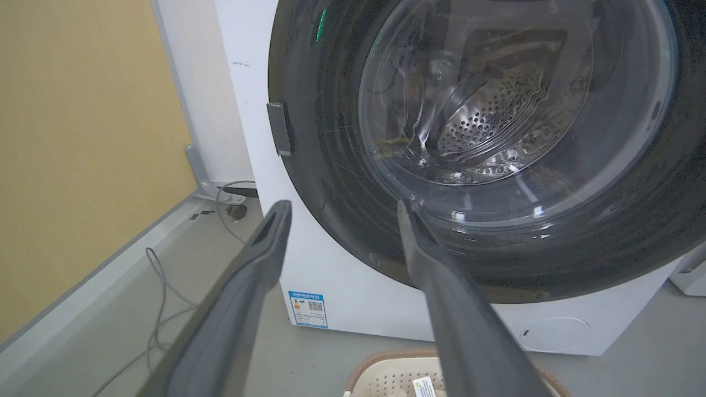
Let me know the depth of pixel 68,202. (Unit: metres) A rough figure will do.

roughly 0.62 m

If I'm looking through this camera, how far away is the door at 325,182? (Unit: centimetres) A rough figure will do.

roughly 34 cm

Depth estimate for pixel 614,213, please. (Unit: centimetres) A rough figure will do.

roughly 31 cm

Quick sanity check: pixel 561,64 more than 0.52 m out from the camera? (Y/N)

N

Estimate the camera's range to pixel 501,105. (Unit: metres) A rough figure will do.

roughly 0.33 m

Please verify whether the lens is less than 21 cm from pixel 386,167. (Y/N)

N

